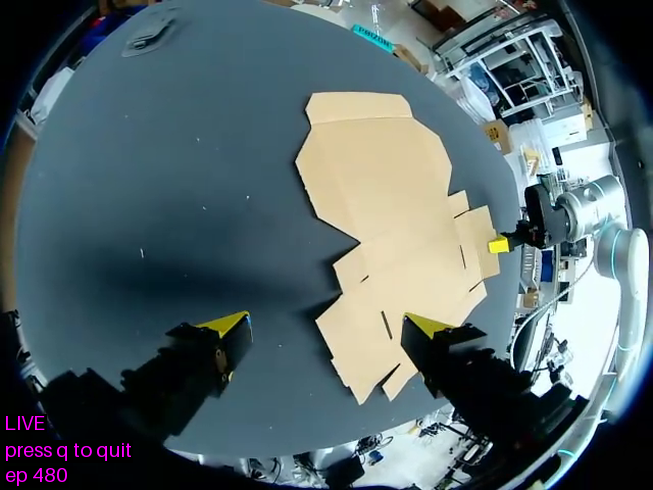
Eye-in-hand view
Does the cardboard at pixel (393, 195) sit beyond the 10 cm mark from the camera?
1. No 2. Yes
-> 2
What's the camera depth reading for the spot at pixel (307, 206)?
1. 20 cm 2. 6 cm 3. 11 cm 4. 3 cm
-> 1
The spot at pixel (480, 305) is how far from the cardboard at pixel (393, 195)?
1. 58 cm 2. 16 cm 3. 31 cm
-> 3
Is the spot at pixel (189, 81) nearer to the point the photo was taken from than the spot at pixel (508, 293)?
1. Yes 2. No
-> 1
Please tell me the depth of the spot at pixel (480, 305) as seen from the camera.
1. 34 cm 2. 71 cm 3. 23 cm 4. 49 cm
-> 1
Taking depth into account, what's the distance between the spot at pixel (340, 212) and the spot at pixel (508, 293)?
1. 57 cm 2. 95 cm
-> 1
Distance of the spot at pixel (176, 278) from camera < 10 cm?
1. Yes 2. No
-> 2
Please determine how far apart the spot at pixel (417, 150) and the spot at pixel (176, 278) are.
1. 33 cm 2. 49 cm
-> 1
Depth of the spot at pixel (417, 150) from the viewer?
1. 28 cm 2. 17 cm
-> 1
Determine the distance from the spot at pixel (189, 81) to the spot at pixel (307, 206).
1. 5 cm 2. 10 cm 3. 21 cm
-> 3
